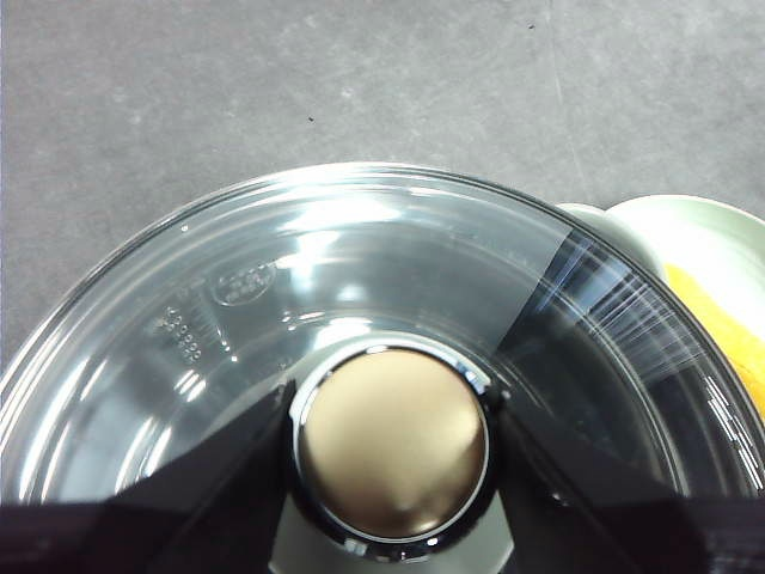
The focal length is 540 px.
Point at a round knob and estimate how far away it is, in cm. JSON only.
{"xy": [395, 437], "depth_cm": 10.8}
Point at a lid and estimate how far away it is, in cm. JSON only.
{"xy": [291, 269], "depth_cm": 19.5}
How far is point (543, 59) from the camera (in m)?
0.469
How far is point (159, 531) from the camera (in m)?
0.072
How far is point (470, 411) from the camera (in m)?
0.111
